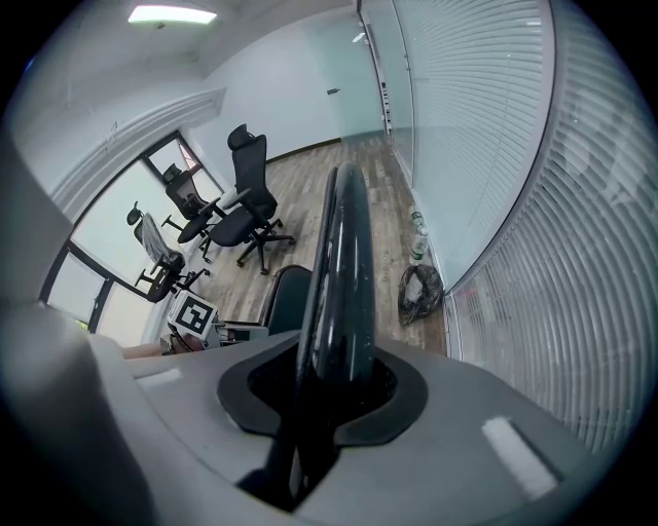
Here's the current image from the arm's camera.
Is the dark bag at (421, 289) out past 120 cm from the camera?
no
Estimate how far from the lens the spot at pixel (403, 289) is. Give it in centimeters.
Depth: 86.8 cm.
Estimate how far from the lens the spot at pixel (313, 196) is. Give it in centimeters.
Roughly 179.9 cm from the viewpoint.
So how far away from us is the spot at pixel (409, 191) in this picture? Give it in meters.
Close to 1.388 m.
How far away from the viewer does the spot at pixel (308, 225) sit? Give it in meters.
That's 1.526 m.
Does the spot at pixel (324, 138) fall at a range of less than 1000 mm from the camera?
no
